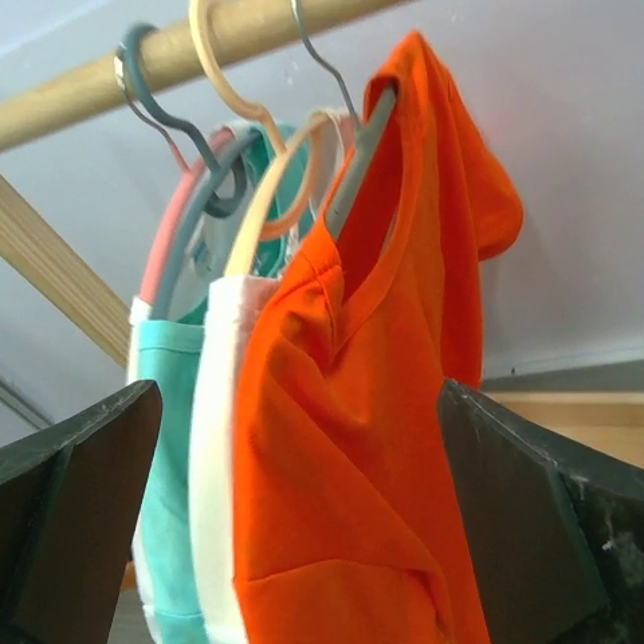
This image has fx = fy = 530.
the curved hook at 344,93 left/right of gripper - right
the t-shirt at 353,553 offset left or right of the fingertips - right 2.5 centimetres
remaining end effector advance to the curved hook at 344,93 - 41.3 centimetres
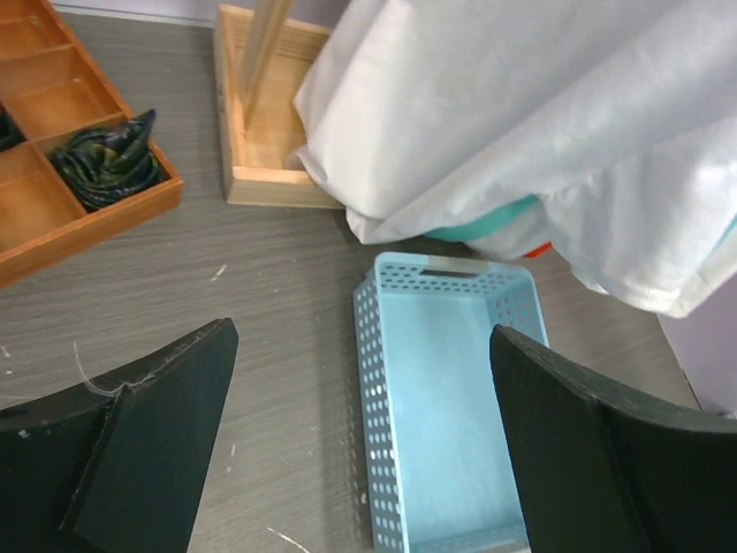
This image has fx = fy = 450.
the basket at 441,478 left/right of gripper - right
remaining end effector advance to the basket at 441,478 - 5.9 centimetres
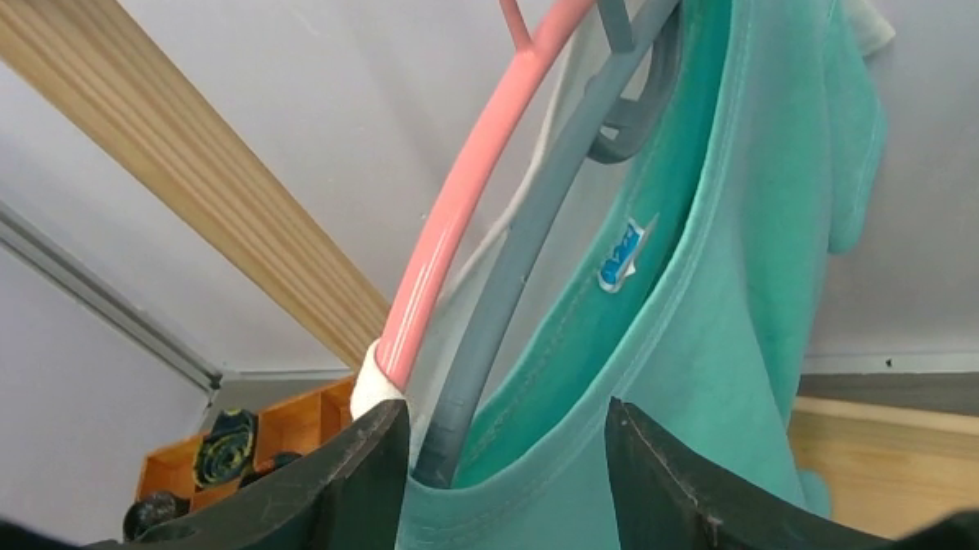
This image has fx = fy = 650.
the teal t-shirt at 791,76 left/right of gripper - right
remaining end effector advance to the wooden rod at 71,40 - 15.7 centimetres
